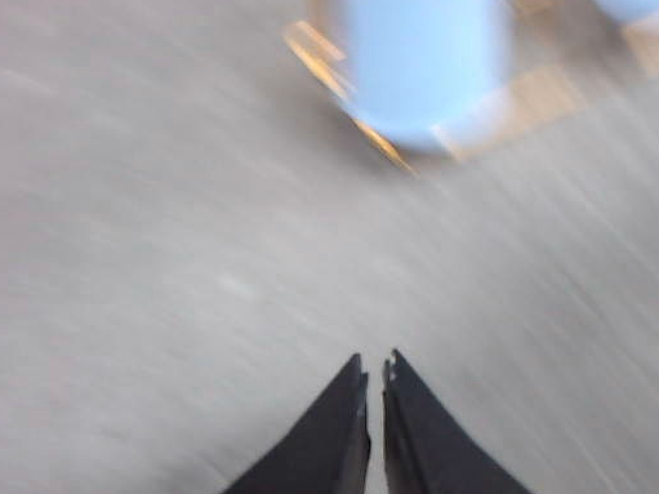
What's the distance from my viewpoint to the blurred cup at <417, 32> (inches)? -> The blurred cup at <417, 32> sits about 10.3 inches away.
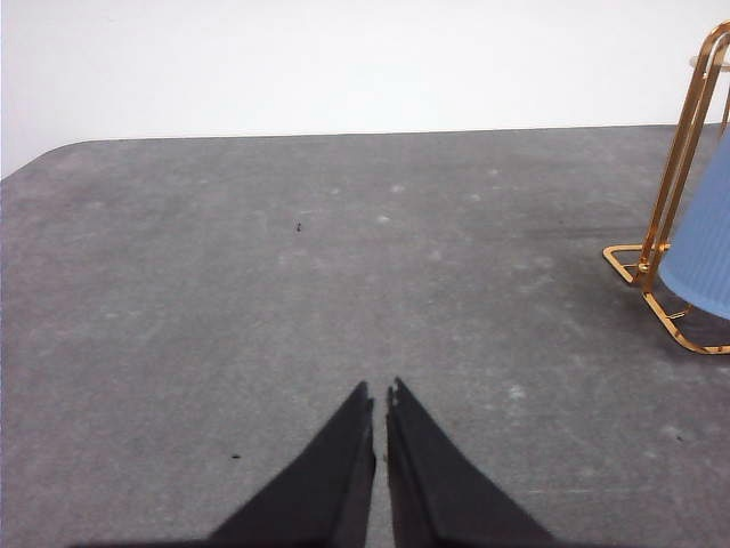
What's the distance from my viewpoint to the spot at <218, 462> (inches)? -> The spot at <218, 462> sits about 9.9 inches away.
